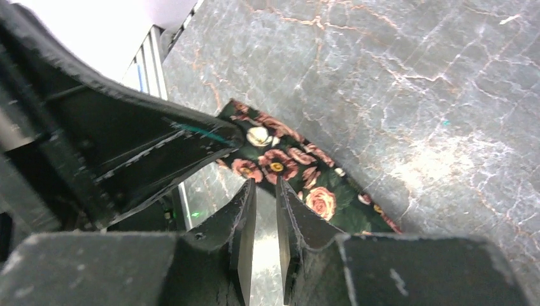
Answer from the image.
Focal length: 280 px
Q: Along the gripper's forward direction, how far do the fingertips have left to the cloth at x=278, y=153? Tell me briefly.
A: Around 0.026 meters to go.
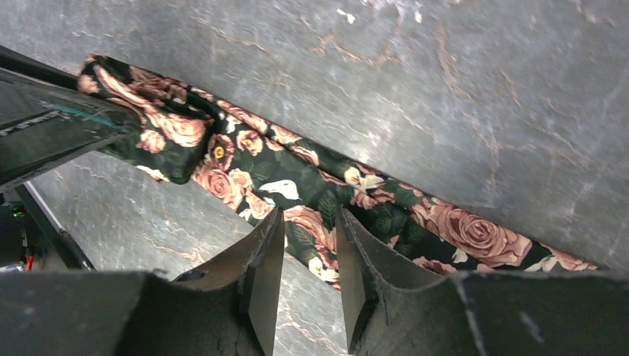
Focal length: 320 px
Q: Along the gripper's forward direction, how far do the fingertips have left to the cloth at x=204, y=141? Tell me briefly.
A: Around 0.053 meters to go.
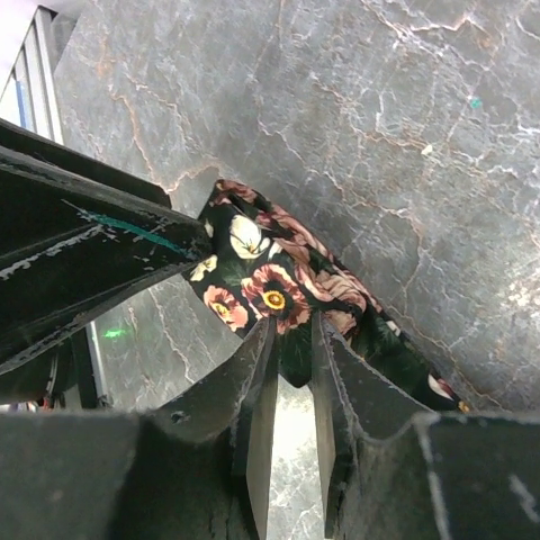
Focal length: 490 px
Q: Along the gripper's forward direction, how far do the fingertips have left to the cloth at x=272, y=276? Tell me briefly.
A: Around 0.014 meters to go.
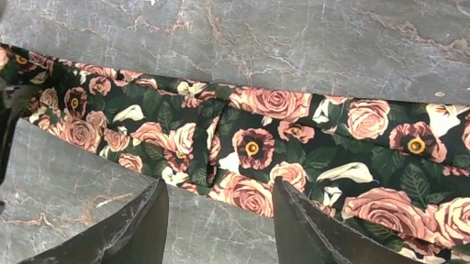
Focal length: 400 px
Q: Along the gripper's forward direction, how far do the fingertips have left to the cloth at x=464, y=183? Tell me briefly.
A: Around 0.006 meters to go.
